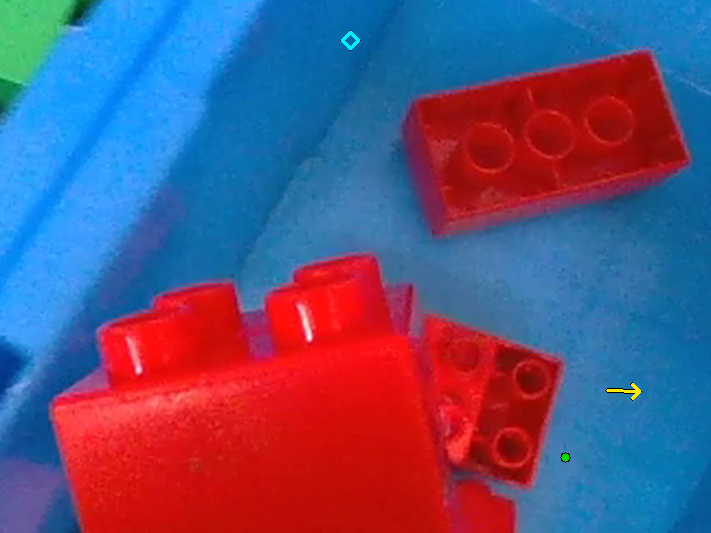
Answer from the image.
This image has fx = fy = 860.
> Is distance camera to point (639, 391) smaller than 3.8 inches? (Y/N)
N.
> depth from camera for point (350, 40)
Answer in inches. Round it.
8 inches.
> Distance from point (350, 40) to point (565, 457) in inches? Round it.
5 inches.
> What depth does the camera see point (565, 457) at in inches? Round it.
9 inches.
